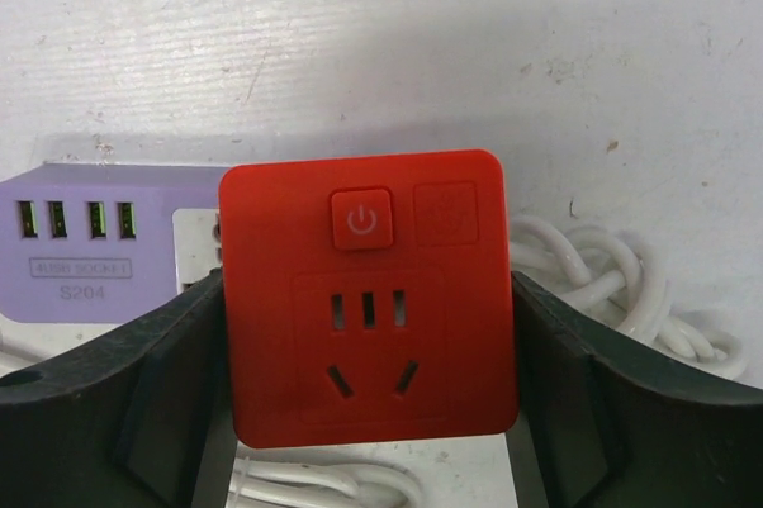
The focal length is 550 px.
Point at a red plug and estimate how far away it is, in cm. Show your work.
Pixel: (370, 327)
Endpoints: (359, 157), (377, 441)
Apparent span = √((377 - 359)² + (441 - 157)²) = 285 px
True span ≈ 5.7 cm
Depth = focal length × true span / apparent span = 550 × 5.7 / 285 = 11.0 cm
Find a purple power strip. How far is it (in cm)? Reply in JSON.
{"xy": [80, 257], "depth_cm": 17.9}
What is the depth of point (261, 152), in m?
0.205
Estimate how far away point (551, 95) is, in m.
0.207
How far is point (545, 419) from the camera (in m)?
0.096
